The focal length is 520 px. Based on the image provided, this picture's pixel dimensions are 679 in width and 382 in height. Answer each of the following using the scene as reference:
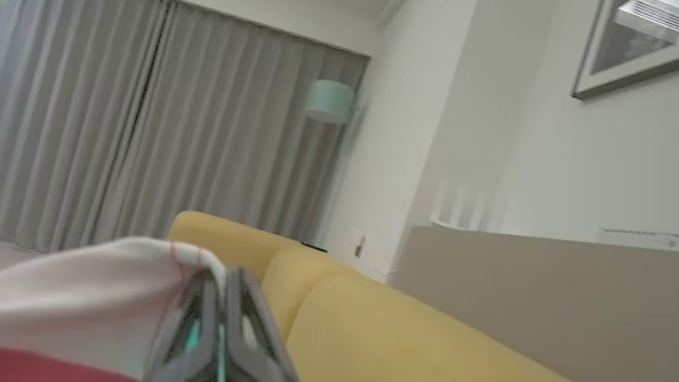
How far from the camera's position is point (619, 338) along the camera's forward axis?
0.848 meters

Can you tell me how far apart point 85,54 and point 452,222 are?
2947 mm

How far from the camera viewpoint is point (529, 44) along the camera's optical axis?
2.025 meters

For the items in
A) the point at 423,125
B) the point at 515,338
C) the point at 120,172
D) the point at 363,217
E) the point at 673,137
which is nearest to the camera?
the point at 515,338

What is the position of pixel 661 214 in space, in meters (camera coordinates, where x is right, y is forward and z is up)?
(0.666, 1.254, -0.055)

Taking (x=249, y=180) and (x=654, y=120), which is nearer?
(x=654, y=120)

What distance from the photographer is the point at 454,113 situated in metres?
1.964

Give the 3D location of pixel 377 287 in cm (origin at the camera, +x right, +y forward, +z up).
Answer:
(9.3, 136.2, -24.8)

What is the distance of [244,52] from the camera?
3746 millimetres

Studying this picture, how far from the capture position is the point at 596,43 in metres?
1.672

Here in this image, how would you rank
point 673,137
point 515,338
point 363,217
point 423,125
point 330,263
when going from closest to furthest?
point 515,338 < point 673,137 < point 330,263 < point 423,125 < point 363,217

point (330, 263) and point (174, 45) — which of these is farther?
point (174, 45)

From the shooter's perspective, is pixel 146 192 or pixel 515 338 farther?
pixel 146 192

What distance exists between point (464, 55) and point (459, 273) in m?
0.886

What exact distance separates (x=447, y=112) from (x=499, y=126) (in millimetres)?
186

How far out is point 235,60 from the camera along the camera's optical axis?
3.731m

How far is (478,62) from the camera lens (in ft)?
6.530

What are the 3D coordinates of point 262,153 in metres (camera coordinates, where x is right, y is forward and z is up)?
(-0.553, 3.726, 0.271)

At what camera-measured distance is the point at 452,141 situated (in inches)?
77.02

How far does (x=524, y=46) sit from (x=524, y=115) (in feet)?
0.781

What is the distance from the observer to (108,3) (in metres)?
3.576

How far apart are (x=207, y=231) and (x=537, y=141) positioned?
1.656 metres

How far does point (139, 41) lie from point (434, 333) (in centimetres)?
341.9
